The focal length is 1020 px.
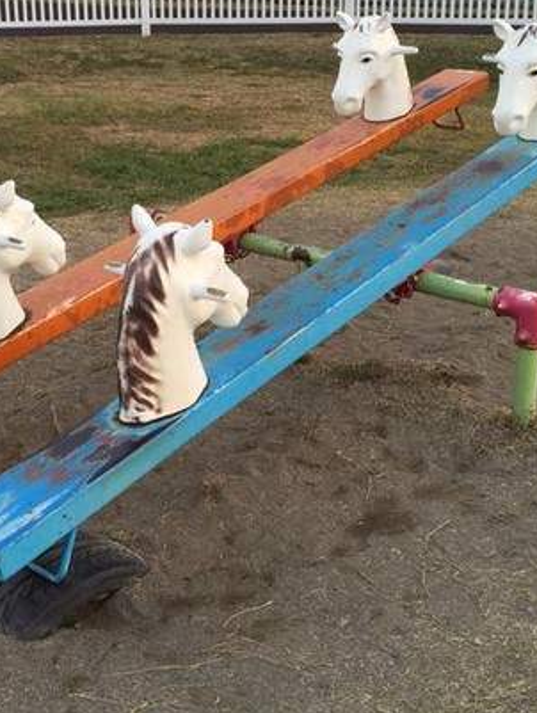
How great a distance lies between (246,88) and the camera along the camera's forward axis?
456 inches

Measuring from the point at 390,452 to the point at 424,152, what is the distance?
213 inches

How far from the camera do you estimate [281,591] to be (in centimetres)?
284

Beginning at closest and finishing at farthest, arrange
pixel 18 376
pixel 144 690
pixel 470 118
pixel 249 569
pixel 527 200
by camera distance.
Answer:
pixel 144 690 → pixel 249 569 → pixel 18 376 → pixel 527 200 → pixel 470 118

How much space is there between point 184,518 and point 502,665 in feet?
3.48

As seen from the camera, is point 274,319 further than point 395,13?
No

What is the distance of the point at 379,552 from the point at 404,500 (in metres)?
0.31

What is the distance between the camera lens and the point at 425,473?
11.3 feet

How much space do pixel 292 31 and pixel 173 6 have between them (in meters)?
2.39

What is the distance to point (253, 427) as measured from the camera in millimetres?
3776

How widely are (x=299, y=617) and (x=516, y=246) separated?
3715 millimetres

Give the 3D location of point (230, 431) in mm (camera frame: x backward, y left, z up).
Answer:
(-3746, 141, -271)

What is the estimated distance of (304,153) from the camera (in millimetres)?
4486

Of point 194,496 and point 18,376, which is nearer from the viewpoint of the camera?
point 194,496

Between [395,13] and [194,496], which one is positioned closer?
[194,496]

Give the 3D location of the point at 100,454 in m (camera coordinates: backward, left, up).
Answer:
(-2.54, 0.42, -0.24)

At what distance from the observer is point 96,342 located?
15.0 ft

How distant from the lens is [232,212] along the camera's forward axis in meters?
4.03

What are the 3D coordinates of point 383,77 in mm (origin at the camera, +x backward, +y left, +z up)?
(-4417, -503, 1223)

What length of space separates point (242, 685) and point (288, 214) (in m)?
4.52

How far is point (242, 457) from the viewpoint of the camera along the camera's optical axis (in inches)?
139

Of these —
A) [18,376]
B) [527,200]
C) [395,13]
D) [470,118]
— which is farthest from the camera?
[395,13]

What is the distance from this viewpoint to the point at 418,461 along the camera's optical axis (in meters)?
3.51
